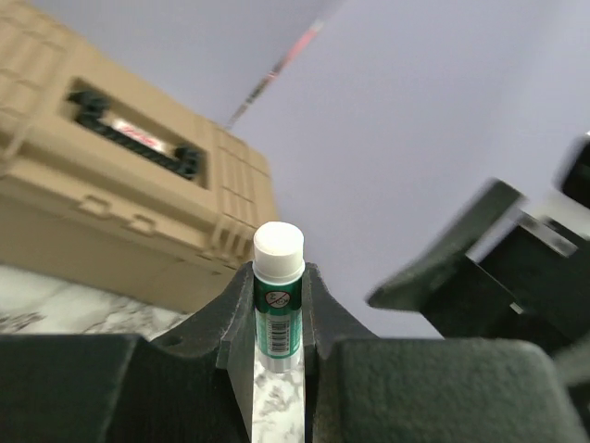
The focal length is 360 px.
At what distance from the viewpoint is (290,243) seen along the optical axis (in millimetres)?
126

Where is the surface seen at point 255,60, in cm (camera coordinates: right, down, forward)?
(-9.3, -37.7, 85.4)

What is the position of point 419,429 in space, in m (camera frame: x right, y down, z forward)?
(0.010, 0.016, 0.028)

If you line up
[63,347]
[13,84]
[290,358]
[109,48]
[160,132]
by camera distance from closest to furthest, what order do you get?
[63,347] → [290,358] → [13,84] → [160,132] → [109,48]

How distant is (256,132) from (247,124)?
3.7cm

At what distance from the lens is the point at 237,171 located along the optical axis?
51.4 cm

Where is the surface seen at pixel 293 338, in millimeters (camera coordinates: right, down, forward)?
(-1, 49, 152)

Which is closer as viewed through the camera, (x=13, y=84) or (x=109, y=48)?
(x=13, y=84)

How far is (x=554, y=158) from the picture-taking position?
25.39 inches

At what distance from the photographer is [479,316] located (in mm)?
225

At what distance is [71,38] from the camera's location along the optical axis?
0.422m

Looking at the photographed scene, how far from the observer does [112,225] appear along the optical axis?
1.219 feet

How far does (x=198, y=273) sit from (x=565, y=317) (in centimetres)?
40.4

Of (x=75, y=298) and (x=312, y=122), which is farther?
(x=312, y=122)

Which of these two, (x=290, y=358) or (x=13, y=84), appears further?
(x=13, y=84)

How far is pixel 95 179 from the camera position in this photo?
0.349m

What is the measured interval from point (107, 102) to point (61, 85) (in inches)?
2.02

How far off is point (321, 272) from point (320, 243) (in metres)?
0.075

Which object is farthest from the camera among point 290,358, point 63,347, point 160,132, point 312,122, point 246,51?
point 312,122

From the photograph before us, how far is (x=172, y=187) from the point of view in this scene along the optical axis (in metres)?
0.393

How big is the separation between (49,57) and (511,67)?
2.370 feet

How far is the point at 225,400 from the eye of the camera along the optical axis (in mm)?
66

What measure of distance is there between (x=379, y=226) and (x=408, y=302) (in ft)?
2.018
